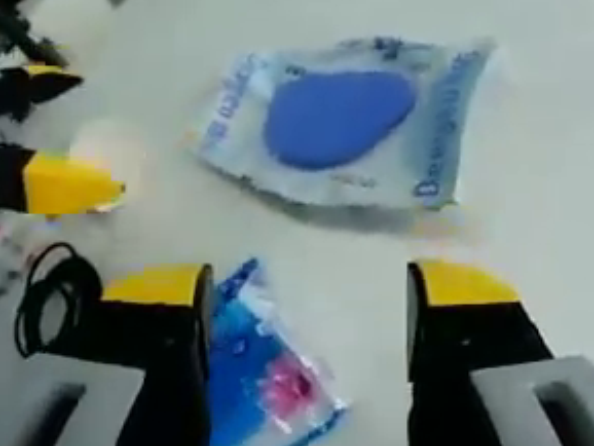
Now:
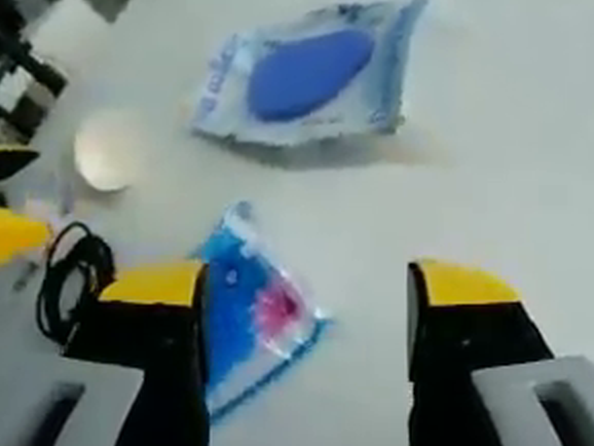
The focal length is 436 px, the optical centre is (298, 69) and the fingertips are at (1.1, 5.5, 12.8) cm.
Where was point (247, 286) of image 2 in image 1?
[256, 358]
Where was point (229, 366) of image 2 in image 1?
[234, 438]
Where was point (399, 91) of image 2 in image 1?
[454, 166]
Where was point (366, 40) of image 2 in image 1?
[408, 87]
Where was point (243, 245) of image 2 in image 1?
[258, 322]
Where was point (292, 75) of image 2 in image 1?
[319, 113]
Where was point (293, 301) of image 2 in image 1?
[308, 382]
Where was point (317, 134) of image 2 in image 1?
[347, 198]
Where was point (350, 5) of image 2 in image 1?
[389, 40]
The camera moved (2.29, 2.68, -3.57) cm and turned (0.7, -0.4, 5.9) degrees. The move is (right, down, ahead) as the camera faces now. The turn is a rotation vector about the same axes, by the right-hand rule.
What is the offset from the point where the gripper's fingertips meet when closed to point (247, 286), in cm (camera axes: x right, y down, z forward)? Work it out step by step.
In image 1: (256, 358)
Lens distortion: too large to triangulate
Estimated depth: about 20.2 cm
Right of the camera: about -2.6 cm
Down from the camera: about 11.1 cm
From the fingertips = (right, down, depth) - fingertips = (-2.6, 11.1, 20.2) - (1.1, 5.5, 12.8) = (-3.7, 5.6, 7.4) cm
Between the fingers? no
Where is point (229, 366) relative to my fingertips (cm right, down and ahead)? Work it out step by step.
In image 1: (234, 438)
Lens distortion: too large to triangulate
Estimated depth: about 18.3 cm
Right of the camera: about -3.5 cm
Down from the camera: about 15.2 cm
From the fingertips = (right, down, depth) - fingertips = (-3.5, 15.2, 18.3) - (1.1, 5.5, 12.8) = (-4.6, 9.7, 5.5) cm
Between the fingers? no
